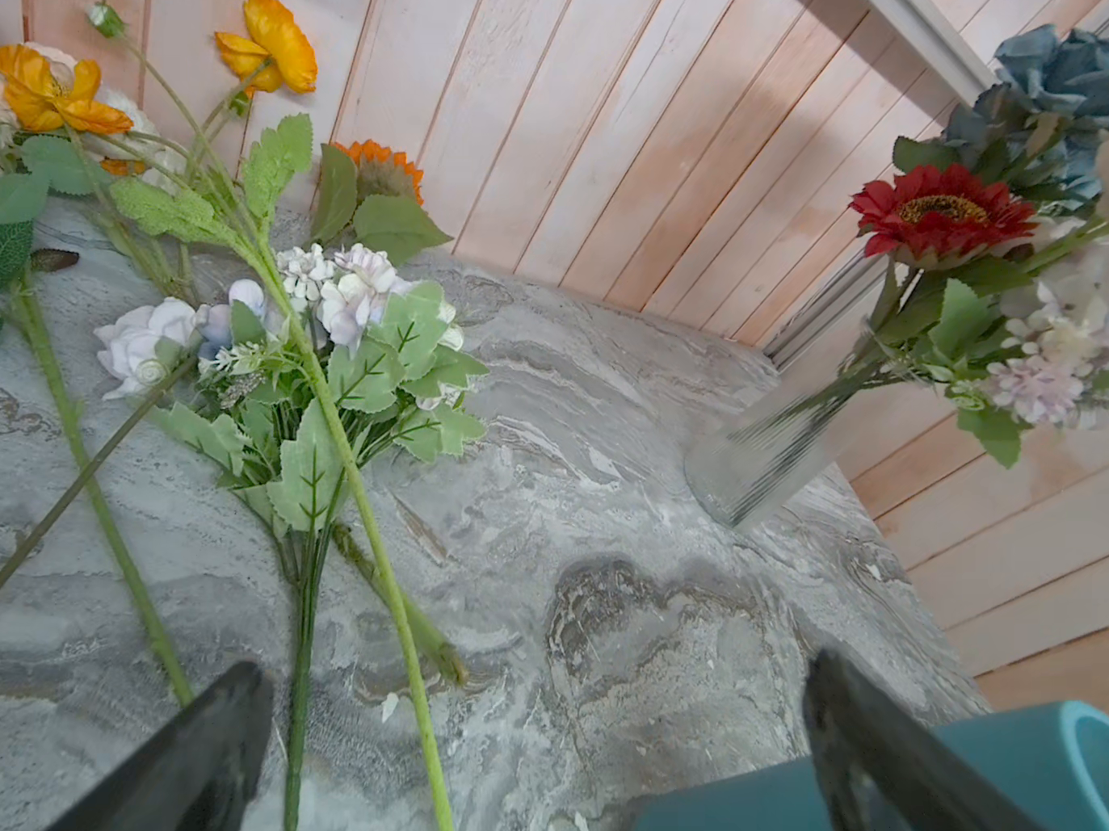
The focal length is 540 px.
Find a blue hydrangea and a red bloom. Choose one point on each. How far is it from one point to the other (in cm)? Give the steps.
Blue hydrangea: pixel (1079, 74), depth ≈ 32.2 cm
Red bloom: pixel (934, 216), depth ≈ 31.9 cm
Offset across the image ≈ 12.0 cm
Depth offset = 32.2 - 31.9 = 0.3 cm
Total distance = sqrt(offset across the image^2 + depth offset^2) = sqrt(12.0^2 + 0.3^2) = 12.0 cm
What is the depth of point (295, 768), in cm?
23.6
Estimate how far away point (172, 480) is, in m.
0.289
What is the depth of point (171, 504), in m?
0.280
